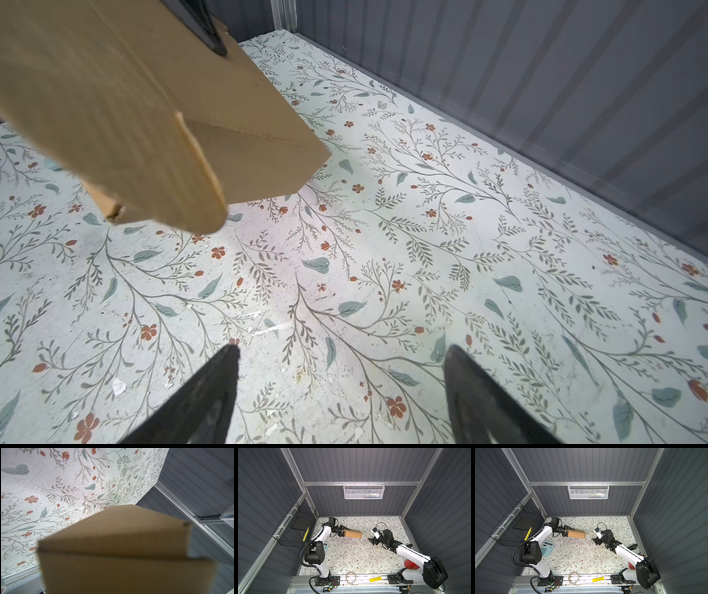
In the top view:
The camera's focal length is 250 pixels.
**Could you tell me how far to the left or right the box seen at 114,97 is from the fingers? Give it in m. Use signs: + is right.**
-0.065

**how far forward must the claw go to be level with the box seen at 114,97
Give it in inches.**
0.5

